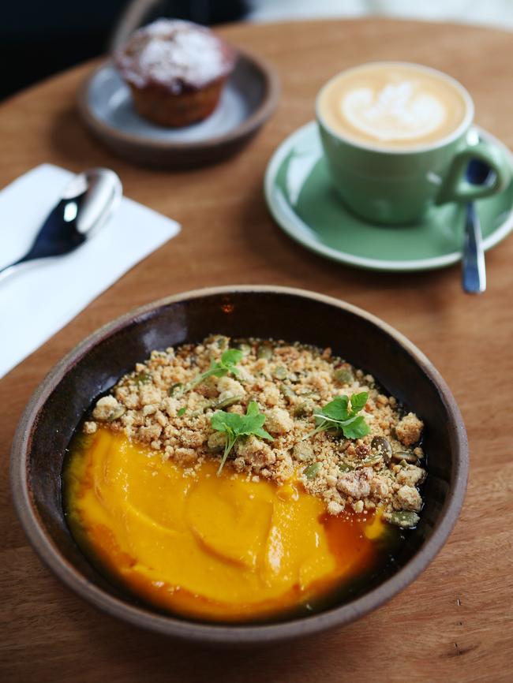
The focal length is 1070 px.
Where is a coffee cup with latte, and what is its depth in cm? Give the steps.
Position in the image: (401, 140)
Edge pixels: (317, 96), (497, 191)
Span in the image = √((497 - 317)² + (191 - 96)²) = 204 px
Actual span ≈ 10.9 cm
Distance = focal length · actual span / span in the image = 1070 · 10.9 / 204 = 57.2 cm
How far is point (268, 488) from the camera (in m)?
0.44
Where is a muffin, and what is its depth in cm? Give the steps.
Position in the image: (174, 71)
Edge pixels: (114, 61), (226, 77)
Span in the image = √((226 - 114)² + (77 - 61)²) = 113 px
Actual span ≈ 6.8 cm
Distance = focal length · actual span / span in the image = 1070 · 6.8 / 113 = 64.4 cm
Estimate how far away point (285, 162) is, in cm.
61.6
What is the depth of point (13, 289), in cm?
54.0
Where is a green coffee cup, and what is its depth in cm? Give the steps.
Position in the image: (409, 168)
Edge pixels: (330, 171), (507, 163)
Span in the image = √((507 - 330)² + (171 - 163)²) = 177 px
Actual span ≈ 9.3 cm
Distance = focal length · actual span / span in the image = 1070 · 9.3 / 177 = 56.2 cm
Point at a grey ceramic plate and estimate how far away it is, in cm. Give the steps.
Position in the image: (189, 139)
Edge pixels: (86, 124), (274, 108)
Span in the image = √((274 - 86)² + (124 - 108)²) = 189 px
Actual span ≈ 11.6 cm
Distance = focal length · actual span / span in the image = 1070 · 11.6 / 189 = 65.7 cm
